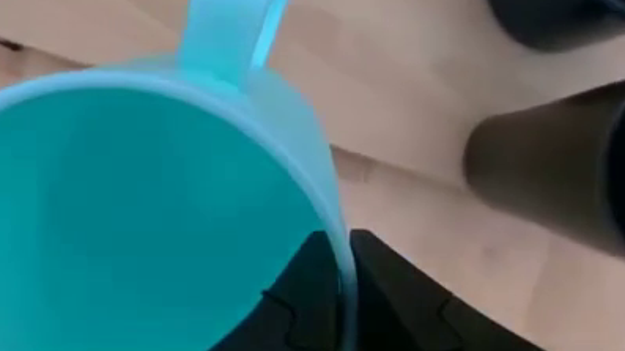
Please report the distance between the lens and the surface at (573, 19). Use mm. 251
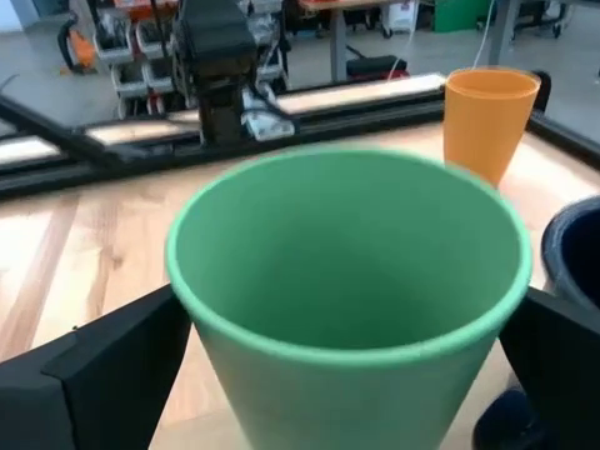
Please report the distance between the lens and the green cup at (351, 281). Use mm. 152
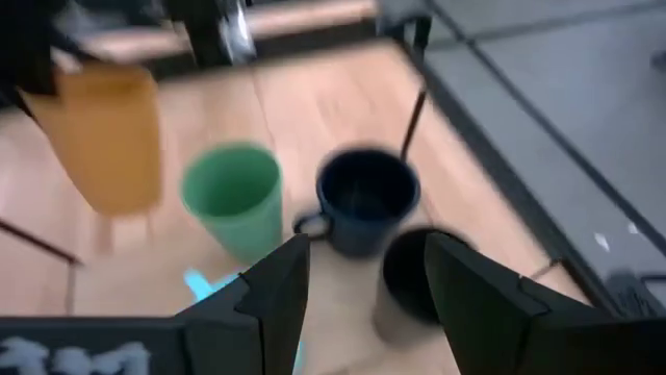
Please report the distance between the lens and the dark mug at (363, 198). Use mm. 410
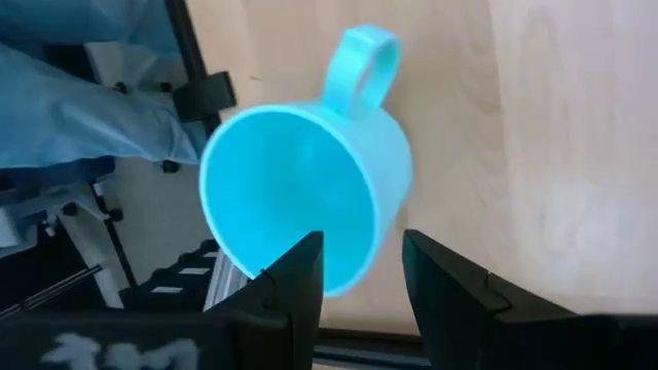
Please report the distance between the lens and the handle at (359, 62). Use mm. 119
